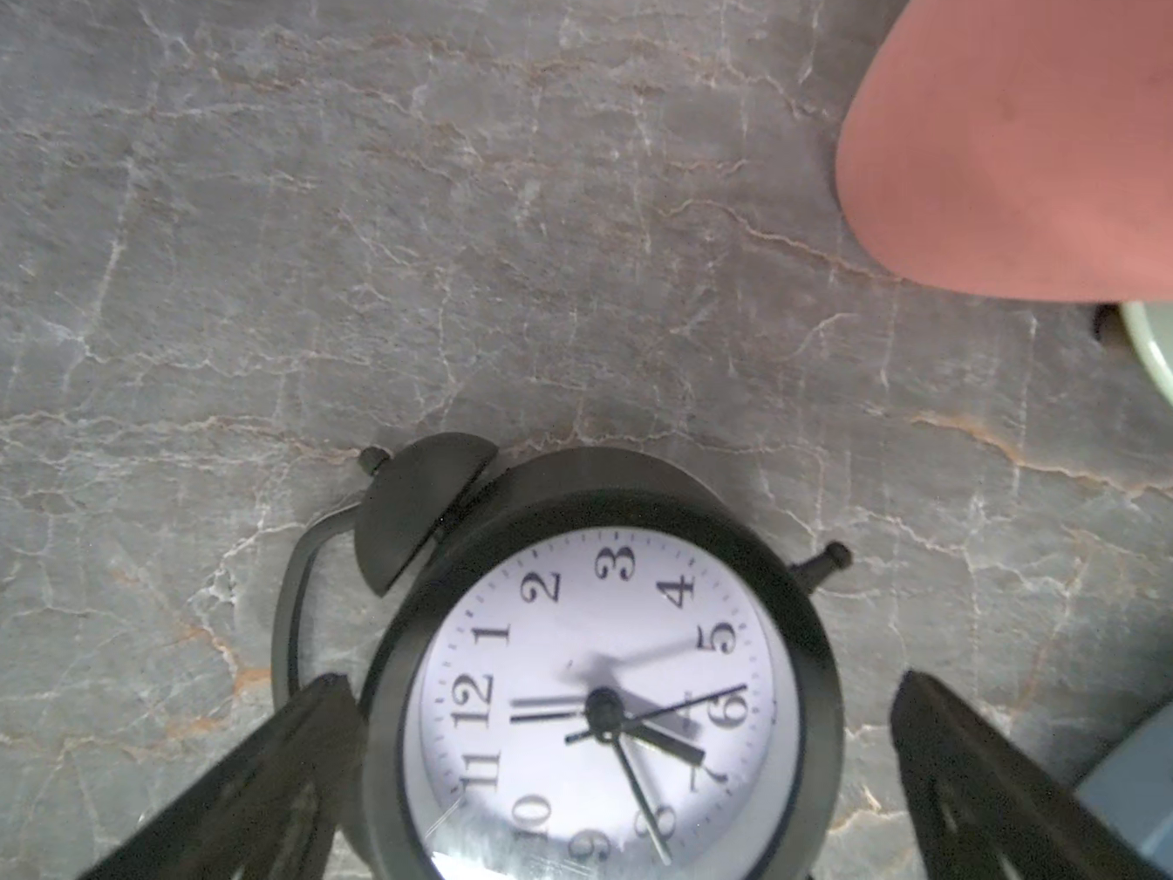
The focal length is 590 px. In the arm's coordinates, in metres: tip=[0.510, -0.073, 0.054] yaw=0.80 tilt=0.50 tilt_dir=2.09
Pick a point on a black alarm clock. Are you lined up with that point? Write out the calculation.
Black alarm clock: at (601, 699)
Spot straight below the gripper: (617, 655)
Gap right in the picture ≈ -0.003 m
Gap up in the picture ≈ -0.007 m
Picture right, in the arm's axes = (cos(yaw), sin(yaw)) = (cos(0.80), sin(0.80)) = (0.697, 0.717)
Picture up, in the arm's axes = (-sin(yaw), cos(yaw)) = (-0.717, 0.697)
Move = gap right × picture right + gap up × picture up = -0.003 × (0.697, 0.717) + (-0.007) × (-0.717, 0.697) = (0.003, -0.007) m
New position = tip + move = (0.510, -0.073) + (0.003, -0.007) = (0.513, -0.080) m
Length of the move = √(0.003² + (-0.007)²) = 0.008 m
Lined up (within 0.02 m)? 0.008 < 0.02, so yes
